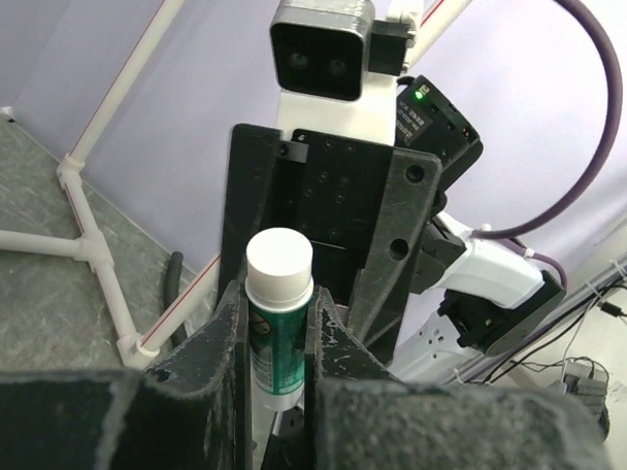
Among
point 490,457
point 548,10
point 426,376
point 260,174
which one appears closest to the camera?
point 490,457

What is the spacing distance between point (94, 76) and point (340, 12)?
0.760 meters

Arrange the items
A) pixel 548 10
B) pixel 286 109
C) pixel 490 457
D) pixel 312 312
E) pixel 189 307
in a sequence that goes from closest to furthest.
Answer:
pixel 490 457, pixel 312 312, pixel 286 109, pixel 189 307, pixel 548 10

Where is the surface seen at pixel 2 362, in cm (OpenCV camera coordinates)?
(-34.5, 14.1, 48.2)

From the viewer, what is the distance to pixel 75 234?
70.1 cm

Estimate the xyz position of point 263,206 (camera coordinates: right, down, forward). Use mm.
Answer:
(-22, -12, 194)

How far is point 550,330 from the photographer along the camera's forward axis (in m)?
0.839

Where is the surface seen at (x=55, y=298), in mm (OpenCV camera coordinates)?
(-348, 85, 589)

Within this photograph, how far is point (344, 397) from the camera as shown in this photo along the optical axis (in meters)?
0.033

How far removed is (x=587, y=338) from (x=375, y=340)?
3.436 feet

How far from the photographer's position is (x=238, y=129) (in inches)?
7.83

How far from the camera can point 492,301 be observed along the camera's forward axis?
489mm

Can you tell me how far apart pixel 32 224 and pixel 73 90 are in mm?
294

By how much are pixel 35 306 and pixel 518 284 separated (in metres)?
0.579

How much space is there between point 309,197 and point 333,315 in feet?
0.352

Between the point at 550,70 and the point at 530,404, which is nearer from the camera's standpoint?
the point at 530,404

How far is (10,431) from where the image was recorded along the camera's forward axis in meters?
0.031

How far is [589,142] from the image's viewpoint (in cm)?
80.1

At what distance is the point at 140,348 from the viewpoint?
570 millimetres

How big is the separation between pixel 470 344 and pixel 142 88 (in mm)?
682

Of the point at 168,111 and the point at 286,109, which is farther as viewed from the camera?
the point at 168,111

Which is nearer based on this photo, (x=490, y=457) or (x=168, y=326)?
(x=490, y=457)

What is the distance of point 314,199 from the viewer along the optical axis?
0.695 ft
